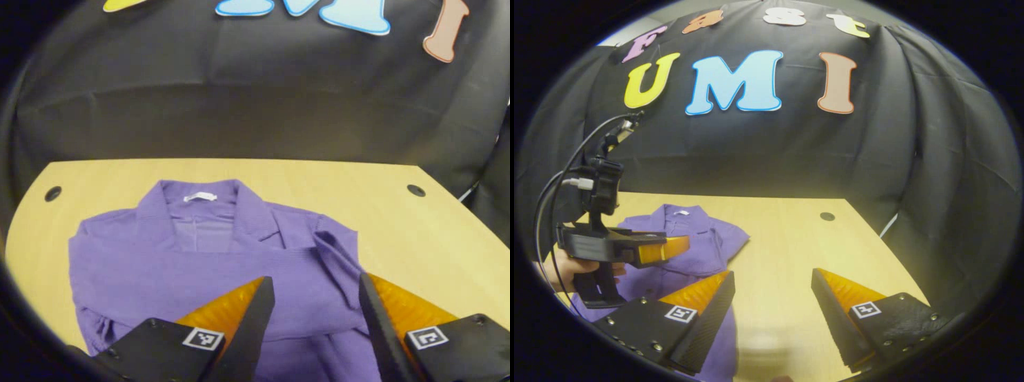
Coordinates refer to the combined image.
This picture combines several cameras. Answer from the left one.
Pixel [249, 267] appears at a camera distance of 0.254 m.
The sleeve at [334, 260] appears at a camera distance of 0.232 m.
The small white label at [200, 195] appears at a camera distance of 0.381 m.
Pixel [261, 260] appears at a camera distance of 0.262 m.
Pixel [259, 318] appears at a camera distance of 0.104 m.
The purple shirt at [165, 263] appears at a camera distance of 0.252 m.
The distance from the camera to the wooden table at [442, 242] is 0.295 m.
